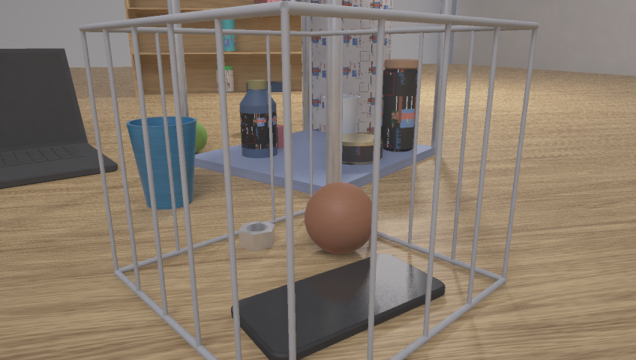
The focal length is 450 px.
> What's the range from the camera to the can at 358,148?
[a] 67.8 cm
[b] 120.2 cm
a
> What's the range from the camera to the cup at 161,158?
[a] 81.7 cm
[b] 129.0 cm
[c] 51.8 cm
c
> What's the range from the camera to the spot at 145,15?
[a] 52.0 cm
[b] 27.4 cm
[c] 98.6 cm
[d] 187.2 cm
d
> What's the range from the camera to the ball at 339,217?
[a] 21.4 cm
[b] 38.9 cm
b
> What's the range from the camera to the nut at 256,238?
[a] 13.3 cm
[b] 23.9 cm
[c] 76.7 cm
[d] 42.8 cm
d
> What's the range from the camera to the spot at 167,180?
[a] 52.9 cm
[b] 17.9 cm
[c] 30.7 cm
a
